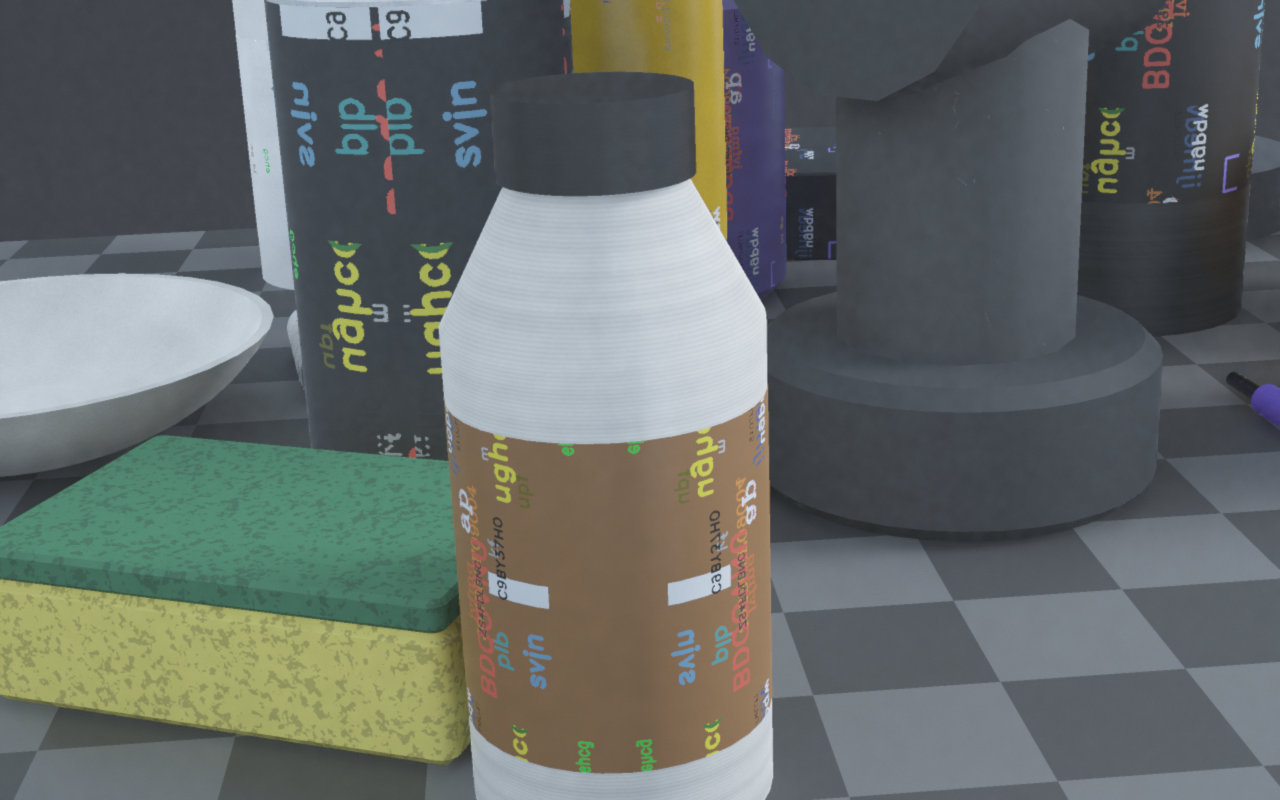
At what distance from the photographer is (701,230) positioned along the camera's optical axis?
0.255m

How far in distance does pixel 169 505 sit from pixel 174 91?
724 millimetres

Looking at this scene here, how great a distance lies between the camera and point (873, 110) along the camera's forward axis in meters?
0.374

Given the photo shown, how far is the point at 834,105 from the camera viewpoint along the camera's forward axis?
1.036 metres

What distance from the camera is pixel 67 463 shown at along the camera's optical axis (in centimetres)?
43.1

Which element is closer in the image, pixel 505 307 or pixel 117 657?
pixel 505 307

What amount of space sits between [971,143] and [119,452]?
23.1cm

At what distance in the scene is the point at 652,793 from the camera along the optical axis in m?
0.266

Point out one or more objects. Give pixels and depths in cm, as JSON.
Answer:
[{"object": "sponge", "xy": [245, 597], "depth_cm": 29.7}]

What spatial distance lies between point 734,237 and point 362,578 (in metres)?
0.268

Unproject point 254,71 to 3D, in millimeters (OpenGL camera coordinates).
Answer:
(-128, 109, -581)

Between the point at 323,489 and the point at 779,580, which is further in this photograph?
the point at 779,580

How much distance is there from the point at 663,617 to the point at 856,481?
0.129 m

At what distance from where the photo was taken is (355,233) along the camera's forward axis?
36.8cm

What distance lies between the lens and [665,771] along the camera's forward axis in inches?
10.45

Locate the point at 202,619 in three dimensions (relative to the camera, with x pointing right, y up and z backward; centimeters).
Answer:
(-7.6, -3.8, -30.2)

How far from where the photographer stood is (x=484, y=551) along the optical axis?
0.262m
